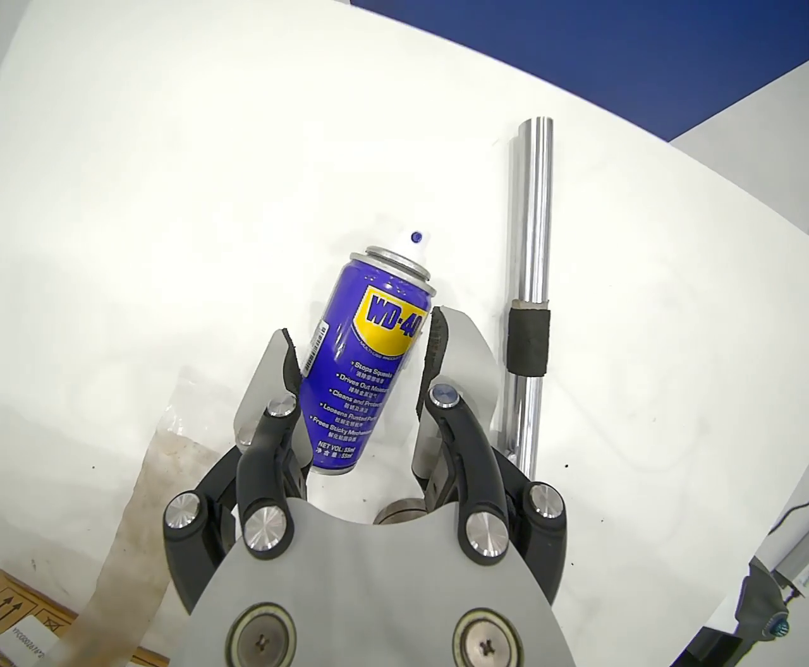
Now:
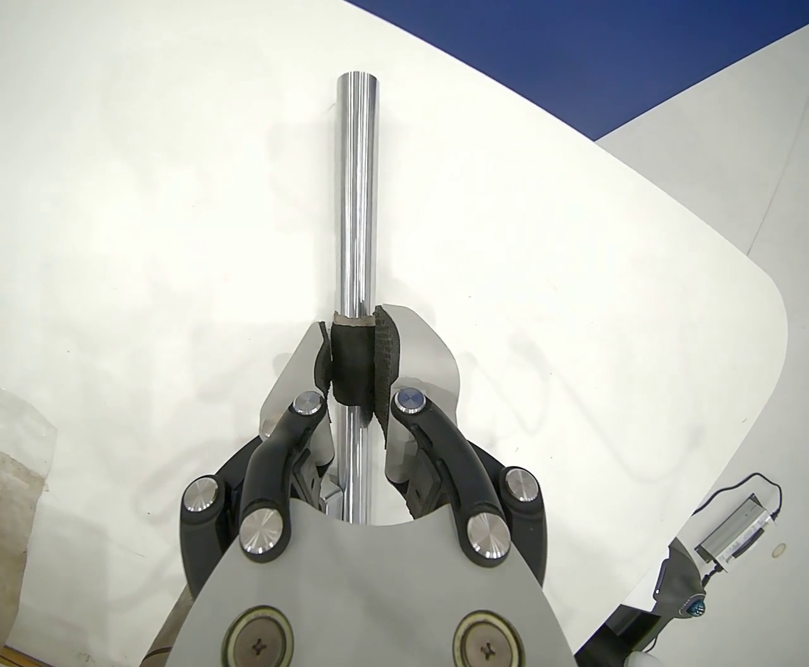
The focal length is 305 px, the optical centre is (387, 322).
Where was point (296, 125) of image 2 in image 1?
[471, 160]
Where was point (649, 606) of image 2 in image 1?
[731, 628]
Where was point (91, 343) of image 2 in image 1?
[301, 333]
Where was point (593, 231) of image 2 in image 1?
[697, 229]
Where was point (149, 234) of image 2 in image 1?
[357, 245]
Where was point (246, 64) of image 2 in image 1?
[433, 118]
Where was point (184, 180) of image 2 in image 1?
[386, 204]
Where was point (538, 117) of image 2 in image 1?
[649, 145]
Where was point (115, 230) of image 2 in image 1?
[330, 242]
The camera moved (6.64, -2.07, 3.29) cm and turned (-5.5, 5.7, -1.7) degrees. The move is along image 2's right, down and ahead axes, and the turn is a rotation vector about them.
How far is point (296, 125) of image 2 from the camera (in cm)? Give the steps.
Match in image 1: (471, 160)
Lens distortion: small
Corrected for the turn = (471, 160) rotated by (5.5, -5.7, 1.7) degrees = (448, 127)
Parallax in x = 448 - 296 = 152 px
Pixels from centre = 448 - 387 = 61 px
Depth = (focal length × move right - pixels from centre × move ahead) / parallax = (305 × 6.64 - 61 × 3.29) / 152 = (2025.2 - 200.69) / 152 = 1824.51 / 152 = 12.0 cm
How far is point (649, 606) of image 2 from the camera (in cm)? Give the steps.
Match in image 1: (731, 628)
Lens distortion: too large to triangulate
Estimated depth ≈ 51.3 cm
